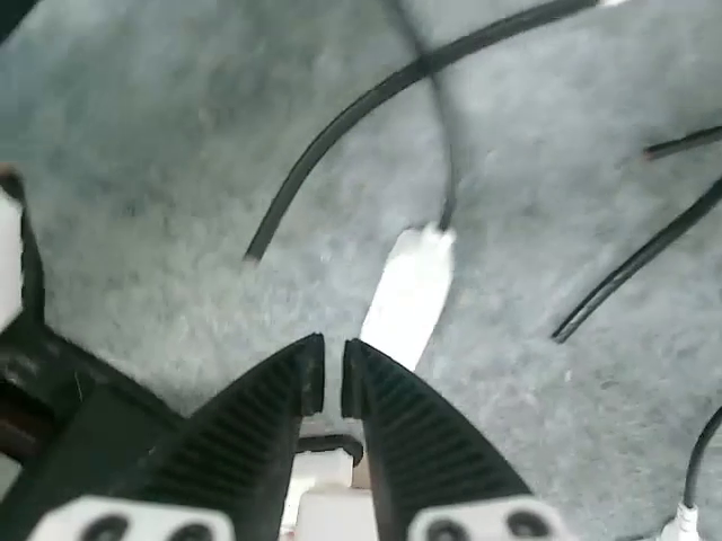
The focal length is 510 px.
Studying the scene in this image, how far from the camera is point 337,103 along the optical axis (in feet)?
0.519

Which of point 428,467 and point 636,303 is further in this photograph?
point 636,303

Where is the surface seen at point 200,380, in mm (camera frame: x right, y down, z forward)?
(-70, 52, 232)

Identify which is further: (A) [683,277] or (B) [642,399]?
(B) [642,399]

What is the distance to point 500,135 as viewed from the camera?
163mm

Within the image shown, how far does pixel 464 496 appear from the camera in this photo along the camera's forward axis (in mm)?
81

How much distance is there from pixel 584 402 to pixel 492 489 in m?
0.173

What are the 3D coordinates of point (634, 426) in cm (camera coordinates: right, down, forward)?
(13.1, 7.6, 24.1)

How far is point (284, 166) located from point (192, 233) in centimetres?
4.5

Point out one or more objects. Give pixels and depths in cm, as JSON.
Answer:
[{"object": "white oblong plastic connector", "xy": [408, 291], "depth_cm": 19.8}]

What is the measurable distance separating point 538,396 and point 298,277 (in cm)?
12.2

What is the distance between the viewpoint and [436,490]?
83 millimetres

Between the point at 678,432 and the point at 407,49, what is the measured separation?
0.218 m

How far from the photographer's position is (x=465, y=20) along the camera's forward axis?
14.5 centimetres

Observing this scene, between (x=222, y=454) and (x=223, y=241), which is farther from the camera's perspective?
(x=223, y=241)

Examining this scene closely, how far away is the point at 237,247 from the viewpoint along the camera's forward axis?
0.190m

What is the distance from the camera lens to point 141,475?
82mm

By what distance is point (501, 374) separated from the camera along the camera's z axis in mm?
224
